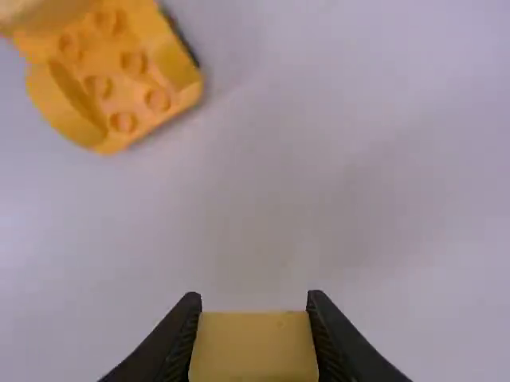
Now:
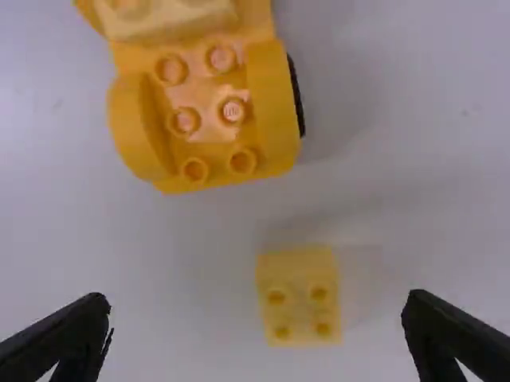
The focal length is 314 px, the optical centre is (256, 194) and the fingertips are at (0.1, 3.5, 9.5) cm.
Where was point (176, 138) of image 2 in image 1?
[98, 100]
